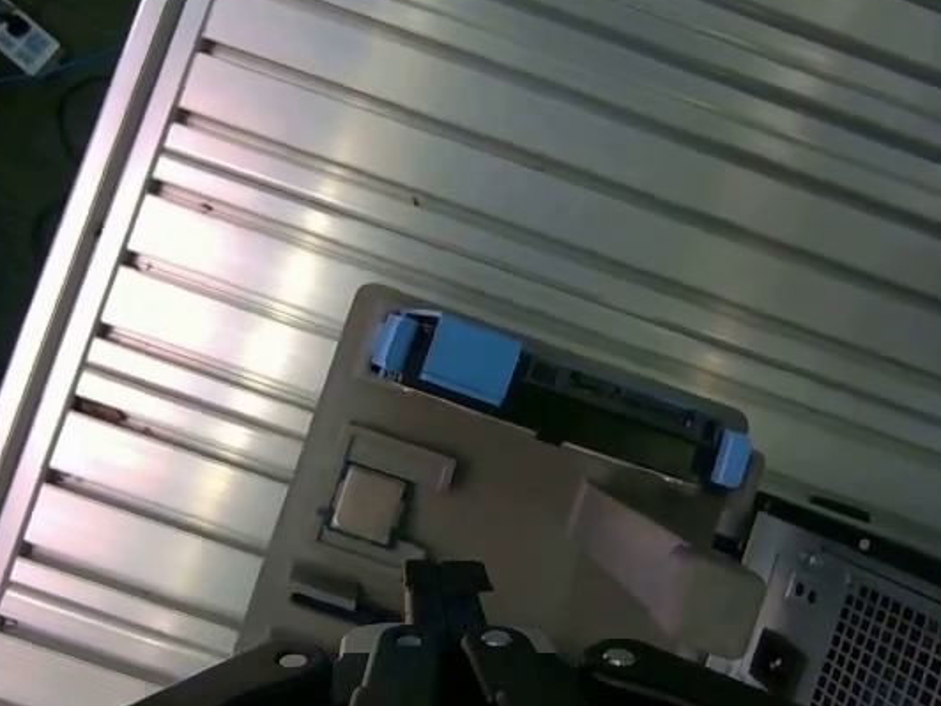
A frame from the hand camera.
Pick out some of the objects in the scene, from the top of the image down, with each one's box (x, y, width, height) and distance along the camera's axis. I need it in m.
1. blue and black connector: [370, 310, 382, 180], 0.209 m
2. square metal chip: [331, 464, 76, 83], 0.349 m

